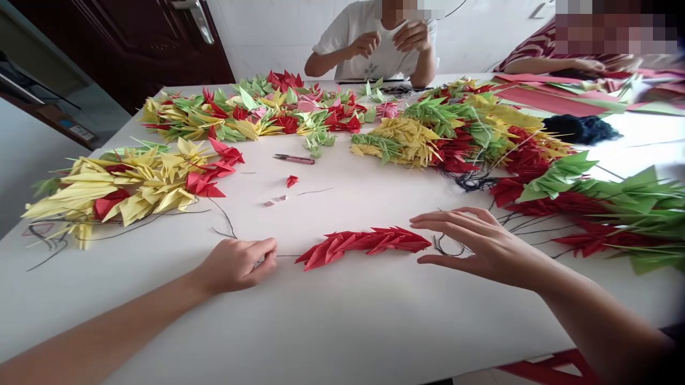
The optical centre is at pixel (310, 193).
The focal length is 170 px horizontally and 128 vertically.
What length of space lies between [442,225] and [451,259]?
2.38 inches

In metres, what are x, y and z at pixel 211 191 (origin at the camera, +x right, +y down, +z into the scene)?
(-0.203, -0.005, 0.347)

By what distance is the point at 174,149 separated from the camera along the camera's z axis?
1.450ft

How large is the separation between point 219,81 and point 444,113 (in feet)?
5.119

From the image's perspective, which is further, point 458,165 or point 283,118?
point 283,118

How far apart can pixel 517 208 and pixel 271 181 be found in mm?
482

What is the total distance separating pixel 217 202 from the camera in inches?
13.03

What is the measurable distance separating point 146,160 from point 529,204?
79.9 cm

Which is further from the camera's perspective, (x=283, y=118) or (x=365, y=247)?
(x=283, y=118)

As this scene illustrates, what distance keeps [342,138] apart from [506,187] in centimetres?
38.0

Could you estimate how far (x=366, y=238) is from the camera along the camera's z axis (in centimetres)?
25.1

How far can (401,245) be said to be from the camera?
0.248m

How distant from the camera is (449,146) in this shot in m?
0.366

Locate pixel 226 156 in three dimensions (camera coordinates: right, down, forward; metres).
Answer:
(-0.192, -0.112, 0.389)

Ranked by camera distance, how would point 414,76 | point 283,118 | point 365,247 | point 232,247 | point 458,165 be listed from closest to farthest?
point 232,247 < point 365,247 < point 458,165 < point 283,118 < point 414,76

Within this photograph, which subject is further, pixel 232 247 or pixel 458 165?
pixel 458 165

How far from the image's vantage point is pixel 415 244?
0.248m

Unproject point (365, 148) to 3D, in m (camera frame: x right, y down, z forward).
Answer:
(0.133, -0.145, 0.411)

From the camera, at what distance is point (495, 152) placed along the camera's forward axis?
1.256 ft

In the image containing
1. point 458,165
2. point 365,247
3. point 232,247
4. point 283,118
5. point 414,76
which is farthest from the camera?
point 414,76

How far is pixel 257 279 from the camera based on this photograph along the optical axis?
0.685 ft

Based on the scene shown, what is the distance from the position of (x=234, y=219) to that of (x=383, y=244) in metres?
0.252

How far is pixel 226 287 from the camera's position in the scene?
0.200m
